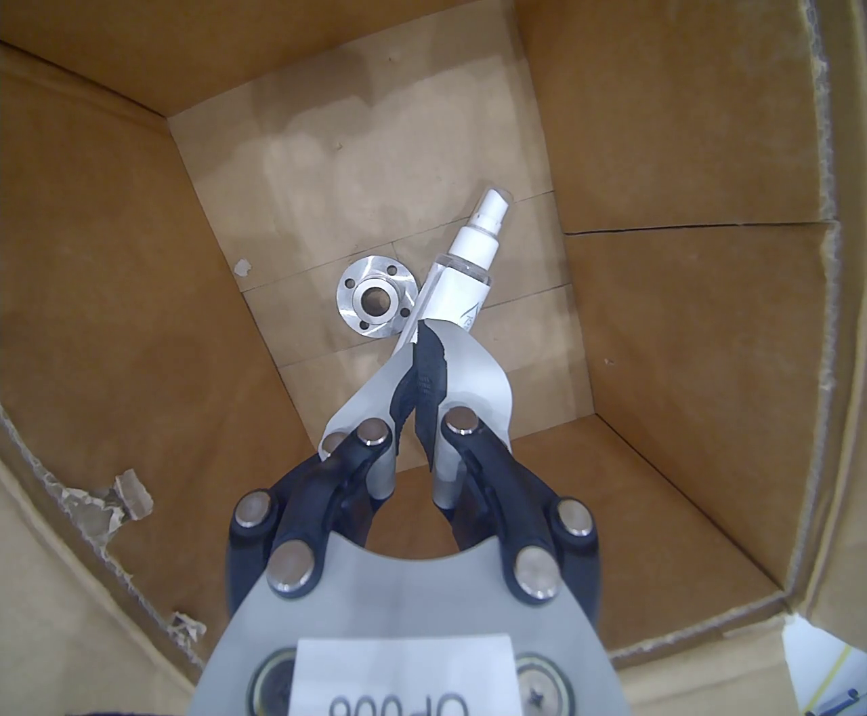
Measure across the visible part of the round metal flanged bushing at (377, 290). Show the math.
Physical span ≈ 5.5 cm
Endpoints: (357, 331), (393, 259)
Span in pixels = √((393 − 357)² + (331 − 259)²) = 80 px
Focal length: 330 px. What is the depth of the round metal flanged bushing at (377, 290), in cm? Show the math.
Distance from the camera = focal length × physical span / span in pixels = 330 × 5.5 / 80 = 22.7 cm
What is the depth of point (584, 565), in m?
0.06
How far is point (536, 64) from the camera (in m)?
0.17
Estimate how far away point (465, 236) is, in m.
0.19
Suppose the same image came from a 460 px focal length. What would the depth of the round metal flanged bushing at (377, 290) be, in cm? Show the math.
Distance from the camera = focal length × physical span / span in pixels = 460 × 5.5 / 80 = 31.6 cm
